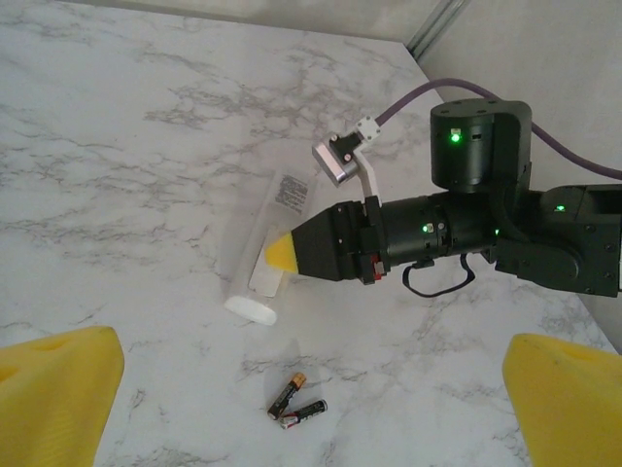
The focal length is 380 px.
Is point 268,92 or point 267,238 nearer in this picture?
point 267,238

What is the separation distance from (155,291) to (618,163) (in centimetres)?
68.7

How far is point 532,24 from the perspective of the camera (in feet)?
2.119

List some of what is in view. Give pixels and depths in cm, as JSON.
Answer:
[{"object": "long white remote", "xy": [277, 209], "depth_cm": 40.1}]

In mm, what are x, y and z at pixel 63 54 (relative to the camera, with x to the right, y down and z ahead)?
(-252, -181, 386)

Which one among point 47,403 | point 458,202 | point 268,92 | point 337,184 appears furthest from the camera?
point 268,92

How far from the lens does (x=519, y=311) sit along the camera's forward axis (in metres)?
0.523

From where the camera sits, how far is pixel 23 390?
0.215 ft

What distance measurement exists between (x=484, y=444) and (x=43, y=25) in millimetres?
631

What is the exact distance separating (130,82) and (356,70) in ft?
1.206

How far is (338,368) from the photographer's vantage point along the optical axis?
14.08 inches

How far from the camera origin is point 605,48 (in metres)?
0.575

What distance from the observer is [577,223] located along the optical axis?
246mm

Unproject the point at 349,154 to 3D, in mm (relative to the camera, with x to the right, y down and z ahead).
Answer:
(33, -65, 317)

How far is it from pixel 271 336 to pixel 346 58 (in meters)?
0.490

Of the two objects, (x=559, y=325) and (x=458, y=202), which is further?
(x=559, y=325)

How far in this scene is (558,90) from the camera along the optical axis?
633mm

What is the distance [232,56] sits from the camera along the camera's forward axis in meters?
0.504
